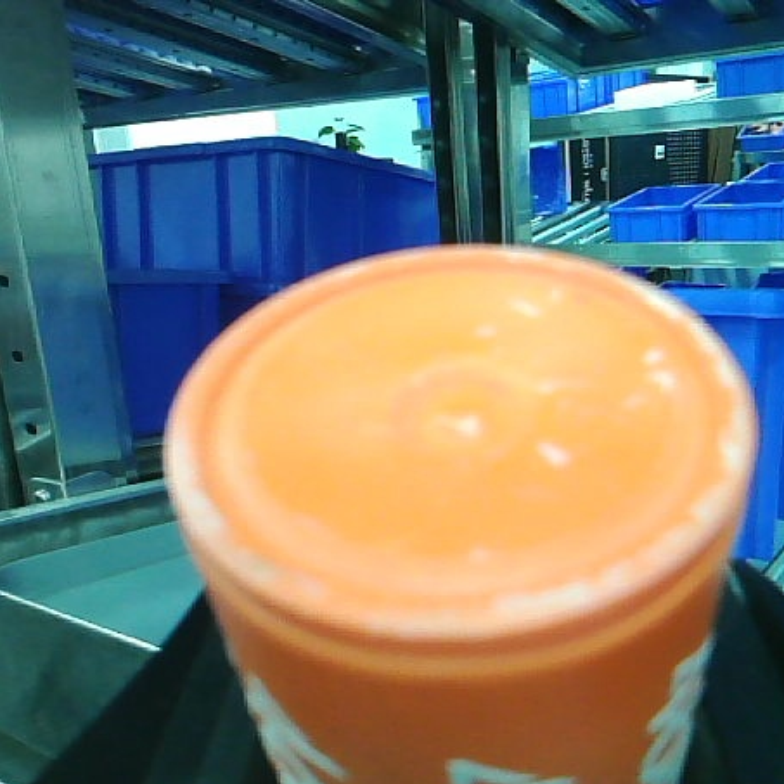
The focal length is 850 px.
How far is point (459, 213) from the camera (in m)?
1.041
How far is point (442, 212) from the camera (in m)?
1.039
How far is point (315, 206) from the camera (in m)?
0.953
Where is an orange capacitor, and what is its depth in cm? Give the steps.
Pixel: (469, 450)
Opposite edges: (186, 538), (736, 538)
Size in pixels = 736 - 186 = 550 px
Real size: about 4.6 cm
Distance from the camera = focal length * real size / size in pixels = 850 * 4.6 / 550 = 7.1 cm
